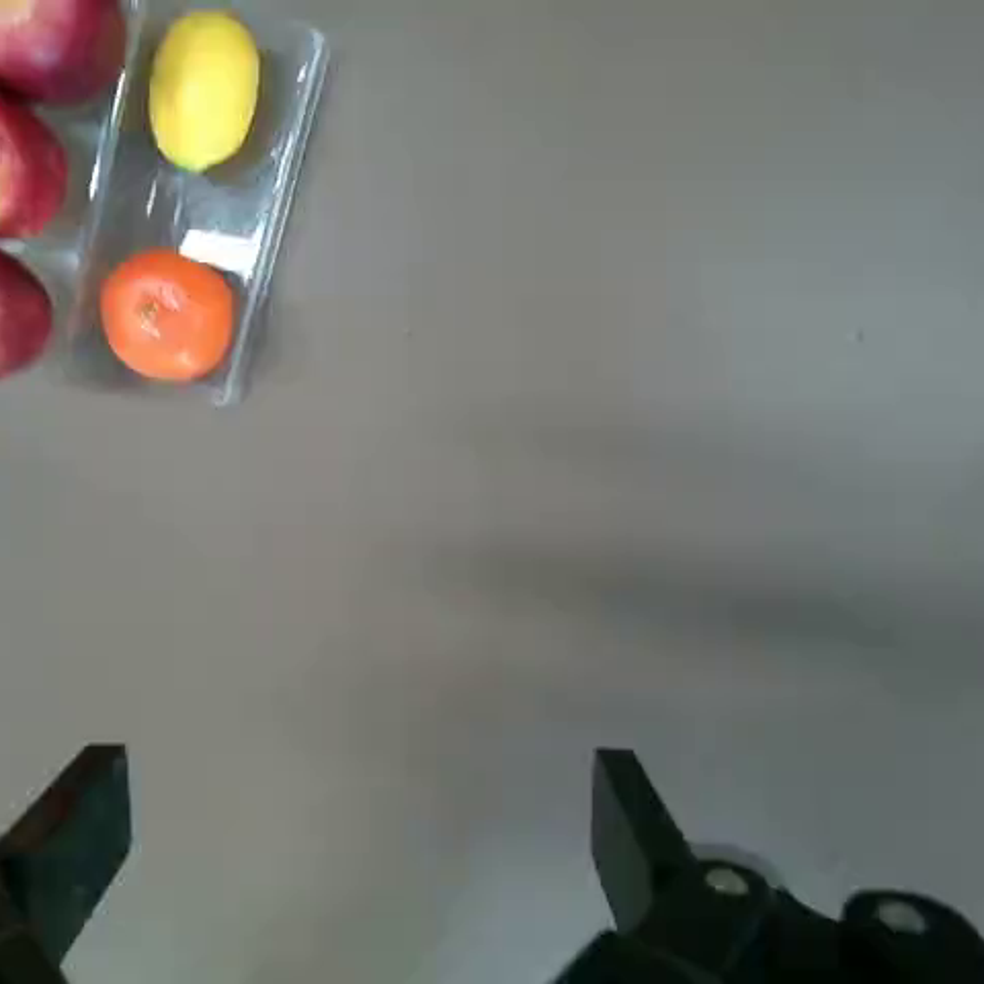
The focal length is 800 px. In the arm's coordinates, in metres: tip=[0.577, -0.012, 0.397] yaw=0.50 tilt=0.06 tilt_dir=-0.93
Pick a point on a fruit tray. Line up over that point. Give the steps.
Fruit tray: pixel (230, 247)
Going straight down, the gripper lands at: (399, 468)
Error right in the picture ≈ -0.107 m
Error up in the picture ≈ 0.146 m
Picture right, in the arm's axes = (cos(yaw), sin(yaw)) = (cos(0.50), sin(0.50)) = (0.878, 0.479)
Picture up, in the arm's axes = (-sin(yaw), cos(yaw)) = (-0.479, 0.878)
Move = error right × picture right + error up × picture up = -0.107 × (0.878, 0.479) + 0.146 × (-0.479, 0.878) = (-0.164, 0.077) m
Goal = tip + move = (0.577, -0.012) + (-0.164, 0.077) = (0.413, 0.065) m
Length of the move = √((-0.164)² + 0.077²) = 0.181 m
Lined up before moving (within 0.02 m)? 0.181 ≥ 0.02, so no
